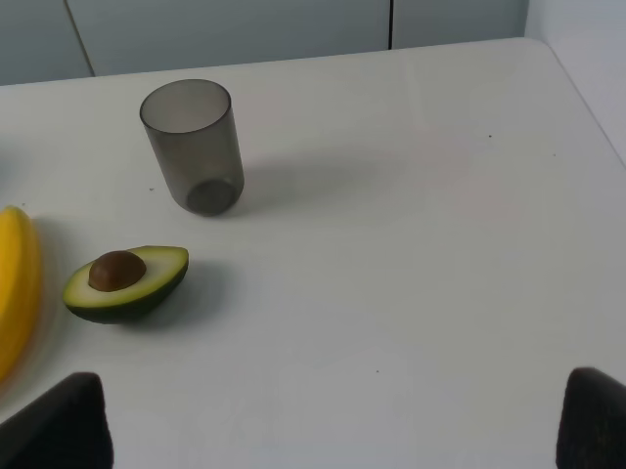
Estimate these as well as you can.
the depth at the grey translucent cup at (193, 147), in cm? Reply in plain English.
From the lens, the grey translucent cup at (193, 147) is about 43.6 cm away.
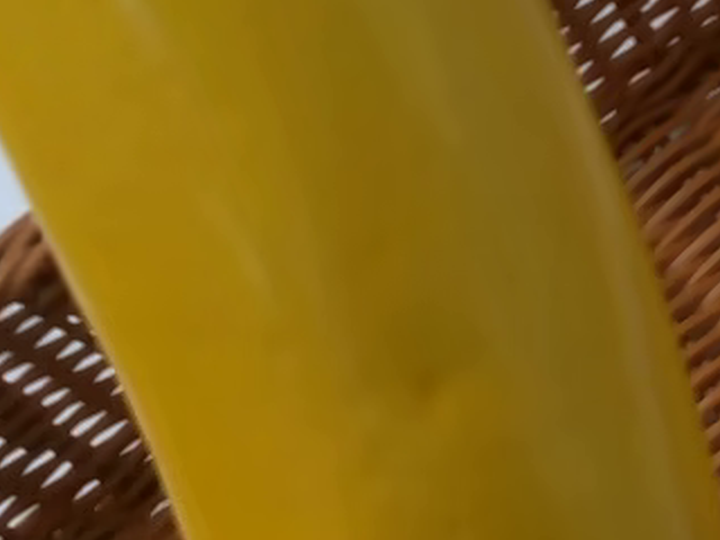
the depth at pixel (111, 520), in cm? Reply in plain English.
From the lens, pixel (111, 520) is about 27.7 cm away.
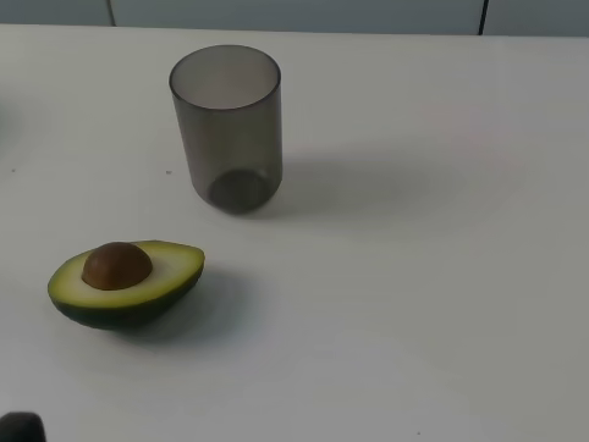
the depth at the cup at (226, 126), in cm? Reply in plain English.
From the lens, the cup at (226, 126) is about 44.6 cm away.
